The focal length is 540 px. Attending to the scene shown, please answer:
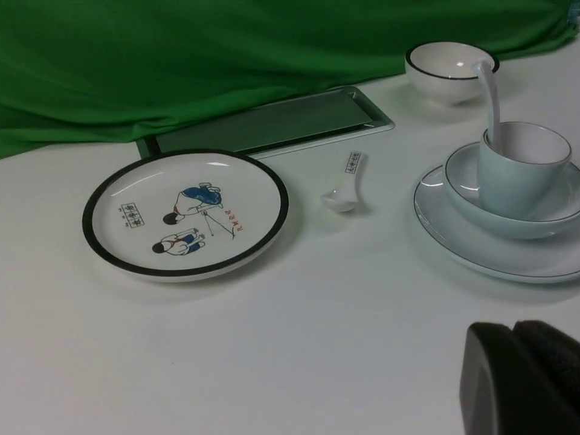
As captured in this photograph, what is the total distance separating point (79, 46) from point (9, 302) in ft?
0.97

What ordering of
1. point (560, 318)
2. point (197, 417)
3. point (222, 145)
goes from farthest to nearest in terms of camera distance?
point (222, 145)
point (560, 318)
point (197, 417)

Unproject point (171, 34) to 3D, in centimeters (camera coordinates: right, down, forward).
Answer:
(-13.5, -20.9, 63.0)

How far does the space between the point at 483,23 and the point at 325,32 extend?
0.25 meters

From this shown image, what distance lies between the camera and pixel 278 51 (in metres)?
0.69

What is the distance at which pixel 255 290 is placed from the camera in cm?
46.3

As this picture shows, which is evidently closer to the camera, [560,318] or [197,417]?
[197,417]

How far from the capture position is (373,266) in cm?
48.4

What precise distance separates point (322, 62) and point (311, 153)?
0.16 meters

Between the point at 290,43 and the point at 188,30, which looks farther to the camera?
the point at 290,43

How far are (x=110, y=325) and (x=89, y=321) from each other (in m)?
0.02

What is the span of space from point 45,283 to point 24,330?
5.1 cm

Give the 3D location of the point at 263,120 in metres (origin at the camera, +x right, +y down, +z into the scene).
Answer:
(-0.032, -0.120, 0.676)

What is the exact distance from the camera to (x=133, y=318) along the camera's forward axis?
0.44 m

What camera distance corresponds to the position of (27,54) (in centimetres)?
58.9

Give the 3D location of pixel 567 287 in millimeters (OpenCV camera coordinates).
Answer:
(235, 59, 462)

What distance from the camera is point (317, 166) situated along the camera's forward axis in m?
0.60

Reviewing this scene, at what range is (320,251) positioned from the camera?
50.0 cm

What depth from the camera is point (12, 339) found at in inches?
16.85

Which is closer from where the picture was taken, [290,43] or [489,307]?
[489,307]

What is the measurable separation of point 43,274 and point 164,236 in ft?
0.35

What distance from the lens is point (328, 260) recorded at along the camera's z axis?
1.607 ft

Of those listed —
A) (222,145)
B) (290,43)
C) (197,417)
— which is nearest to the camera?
(197,417)
